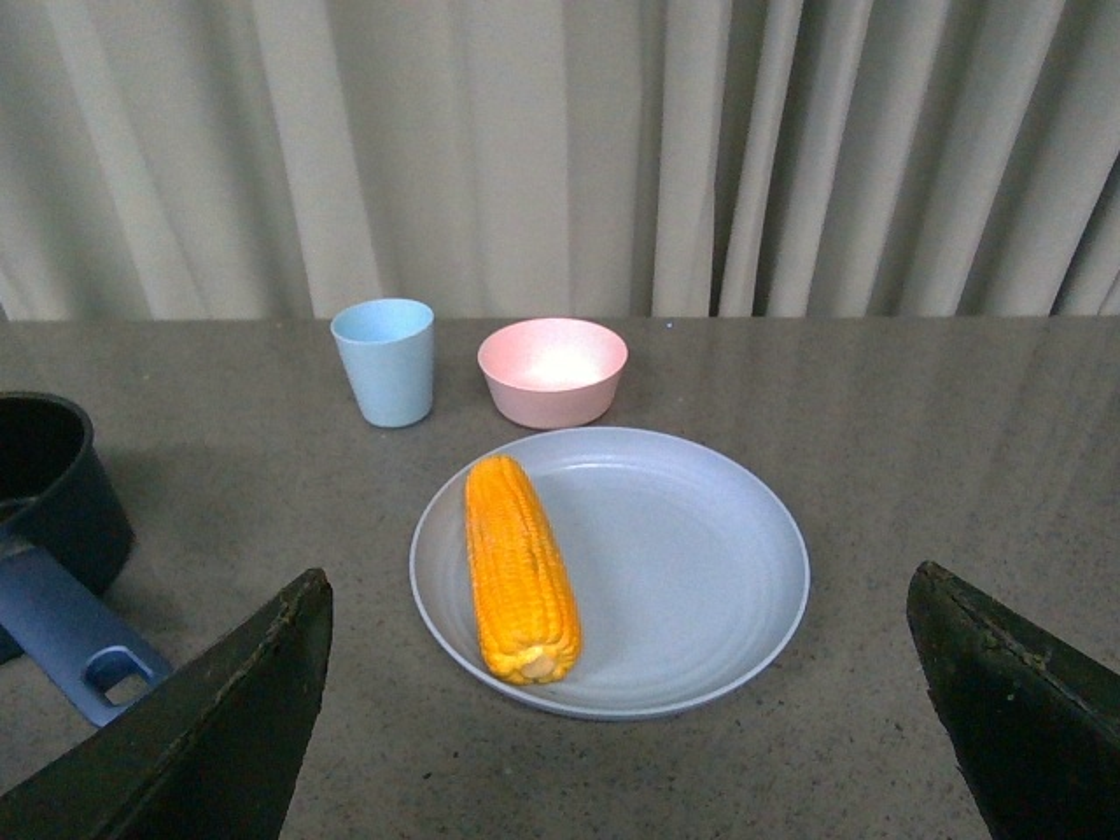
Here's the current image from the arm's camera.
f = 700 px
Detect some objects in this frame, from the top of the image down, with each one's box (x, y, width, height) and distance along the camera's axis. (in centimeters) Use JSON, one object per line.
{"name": "white curtain", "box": [0, 0, 1120, 320], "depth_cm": 62.3}
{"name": "light blue cup", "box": [331, 298, 103, 129], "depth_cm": 49.8}
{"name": "pink bowl", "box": [478, 318, 150, 111], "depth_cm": 60.3}
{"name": "white plate", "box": [410, 427, 400, 292], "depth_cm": 40.8}
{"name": "yellow corn cob", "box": [464, 455, 117, 229], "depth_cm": 33.0}

